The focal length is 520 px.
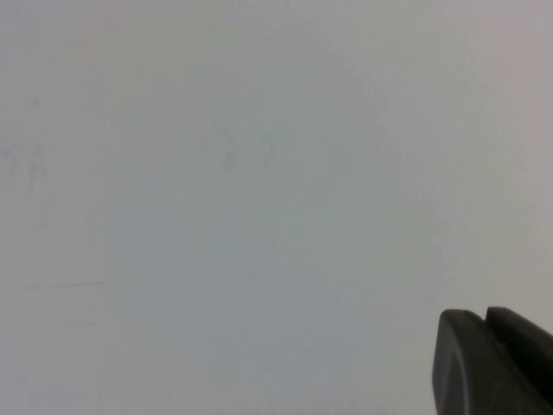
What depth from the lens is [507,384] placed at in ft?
0.264

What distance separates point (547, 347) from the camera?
9.2 centimetres

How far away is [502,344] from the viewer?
9.4cm

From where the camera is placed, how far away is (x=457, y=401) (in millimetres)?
96

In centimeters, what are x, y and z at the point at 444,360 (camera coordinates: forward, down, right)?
(10.7, 3.0, 3.5)

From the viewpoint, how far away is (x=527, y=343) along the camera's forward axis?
0.094 m

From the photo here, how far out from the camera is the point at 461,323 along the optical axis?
0.335ft

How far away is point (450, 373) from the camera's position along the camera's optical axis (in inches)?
4.02

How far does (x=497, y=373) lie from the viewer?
83mm

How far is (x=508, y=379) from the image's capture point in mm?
82
